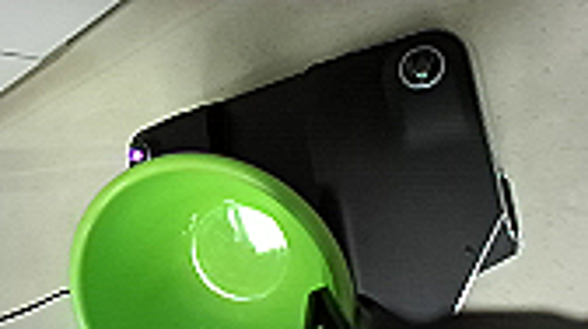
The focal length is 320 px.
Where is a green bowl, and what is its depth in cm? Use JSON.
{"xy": [204, 250], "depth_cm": 18.1}
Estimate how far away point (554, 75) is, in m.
0.566
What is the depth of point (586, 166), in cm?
55.8
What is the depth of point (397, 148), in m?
0.416
